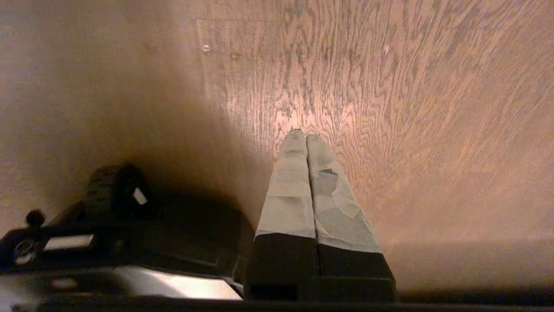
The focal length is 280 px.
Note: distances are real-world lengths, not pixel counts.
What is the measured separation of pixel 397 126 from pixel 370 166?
0.112m

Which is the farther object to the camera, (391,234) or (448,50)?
(391,234)

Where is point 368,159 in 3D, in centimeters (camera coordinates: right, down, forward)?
(20.4, 0.5, 63.7)

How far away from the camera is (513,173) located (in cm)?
68.6

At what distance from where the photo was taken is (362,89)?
1.720 feet

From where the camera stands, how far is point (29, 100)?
48.6cm

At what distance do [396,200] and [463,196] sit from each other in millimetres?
178

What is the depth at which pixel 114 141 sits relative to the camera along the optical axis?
555 mm

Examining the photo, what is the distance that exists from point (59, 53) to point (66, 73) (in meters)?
0.034

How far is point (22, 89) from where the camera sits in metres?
0.473

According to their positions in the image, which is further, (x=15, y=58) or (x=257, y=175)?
(x=257, y=175)

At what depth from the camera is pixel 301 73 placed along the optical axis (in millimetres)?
492

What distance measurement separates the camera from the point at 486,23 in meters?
0.465

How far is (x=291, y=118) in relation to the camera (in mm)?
553

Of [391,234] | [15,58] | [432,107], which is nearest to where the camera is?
[15,58]

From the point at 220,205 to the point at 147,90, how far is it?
31.8 cm

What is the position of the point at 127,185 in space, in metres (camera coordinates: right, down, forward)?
(-0.312, 0.058, 0.571)

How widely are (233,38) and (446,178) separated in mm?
592

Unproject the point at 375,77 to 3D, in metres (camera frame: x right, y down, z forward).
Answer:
(0.177, -0.145, 0.511)

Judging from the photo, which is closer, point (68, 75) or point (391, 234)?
point (68, 75)

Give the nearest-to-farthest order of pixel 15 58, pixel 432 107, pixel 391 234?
pixel 15 58
pixel 432 107
pixel 391 234

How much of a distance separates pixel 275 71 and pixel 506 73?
1.450 feet

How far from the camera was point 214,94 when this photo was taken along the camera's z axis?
0.506 m
